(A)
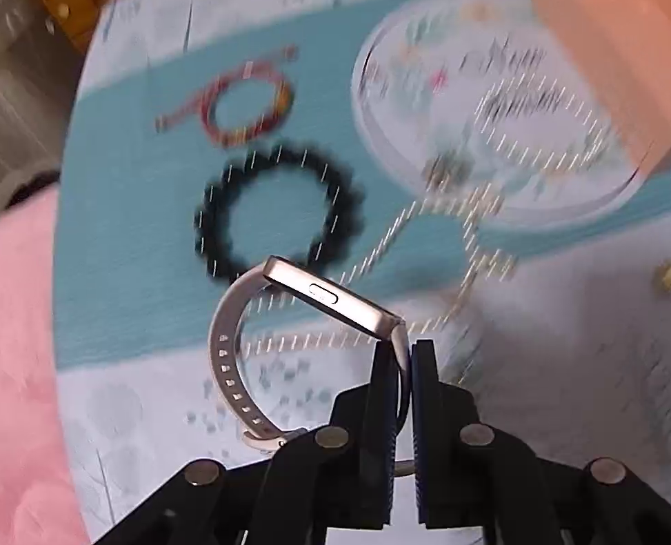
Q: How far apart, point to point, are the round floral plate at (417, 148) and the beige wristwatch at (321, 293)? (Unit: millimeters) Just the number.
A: 135
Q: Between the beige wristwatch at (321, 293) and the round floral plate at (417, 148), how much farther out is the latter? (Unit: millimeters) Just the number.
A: 102
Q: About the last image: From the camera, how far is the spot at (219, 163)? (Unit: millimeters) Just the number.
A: 247
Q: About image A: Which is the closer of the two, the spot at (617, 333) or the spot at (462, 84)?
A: spot at (617, 333)
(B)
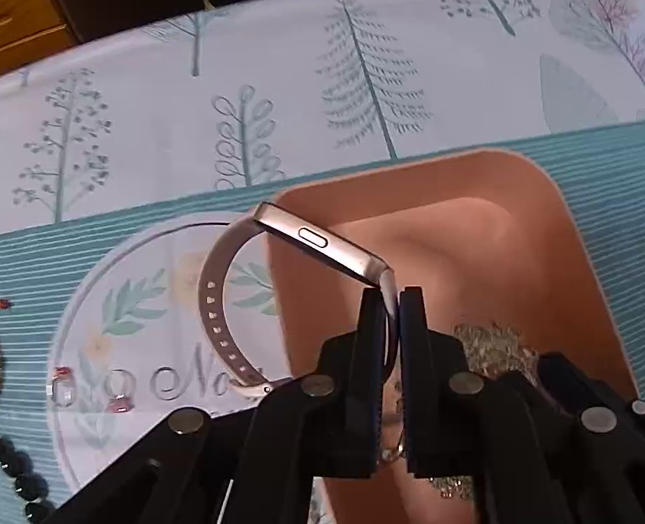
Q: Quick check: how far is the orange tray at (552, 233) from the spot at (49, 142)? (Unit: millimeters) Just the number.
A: 316
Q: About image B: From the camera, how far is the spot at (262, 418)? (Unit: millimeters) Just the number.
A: 77
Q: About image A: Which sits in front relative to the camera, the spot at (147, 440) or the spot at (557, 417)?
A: spot at (557, 417)
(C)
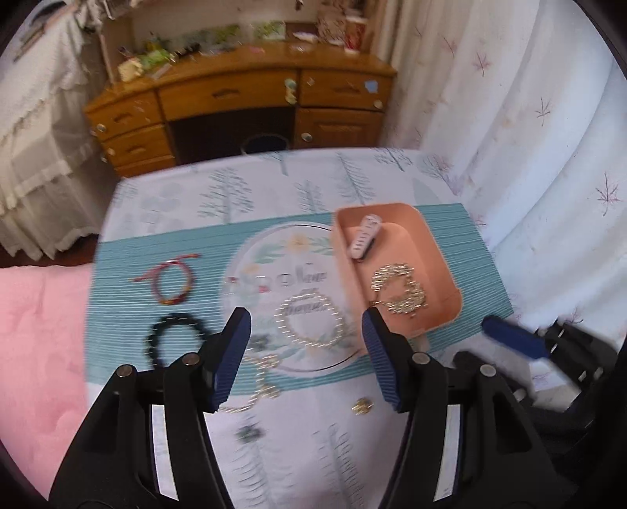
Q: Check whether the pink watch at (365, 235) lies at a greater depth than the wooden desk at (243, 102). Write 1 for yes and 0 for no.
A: 0
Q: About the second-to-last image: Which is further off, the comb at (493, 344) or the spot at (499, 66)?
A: spot at (499, 66)
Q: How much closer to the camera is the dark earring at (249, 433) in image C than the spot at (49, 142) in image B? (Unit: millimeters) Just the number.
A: 57
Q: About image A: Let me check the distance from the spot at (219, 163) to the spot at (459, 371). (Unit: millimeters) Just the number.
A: 180
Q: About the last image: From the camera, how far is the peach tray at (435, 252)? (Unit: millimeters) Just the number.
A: 285
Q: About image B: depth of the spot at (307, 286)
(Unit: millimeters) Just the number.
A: 193
